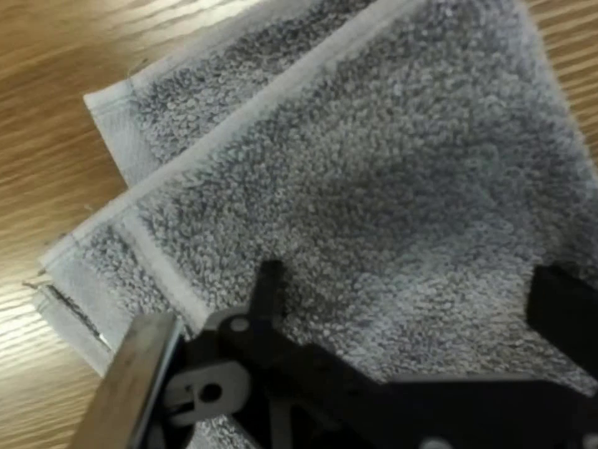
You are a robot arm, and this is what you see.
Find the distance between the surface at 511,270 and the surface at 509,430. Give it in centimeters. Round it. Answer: 8
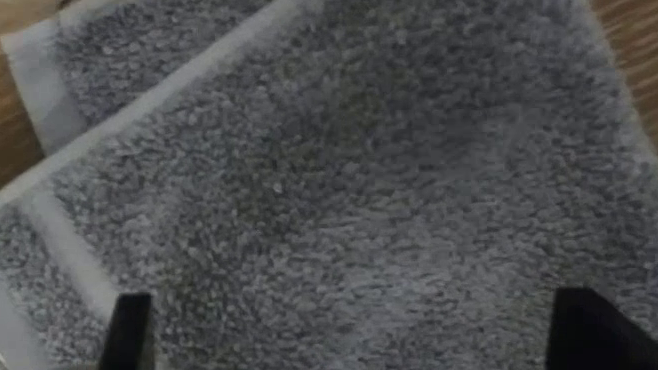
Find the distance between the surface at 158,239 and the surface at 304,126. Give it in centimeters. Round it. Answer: 5
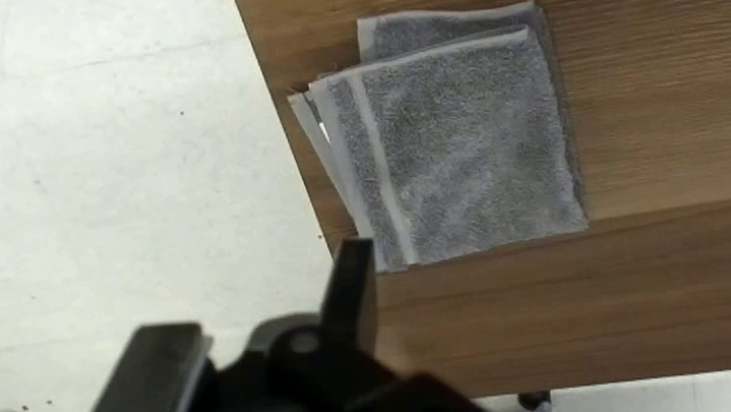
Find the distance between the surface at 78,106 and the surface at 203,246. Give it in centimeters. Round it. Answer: 35
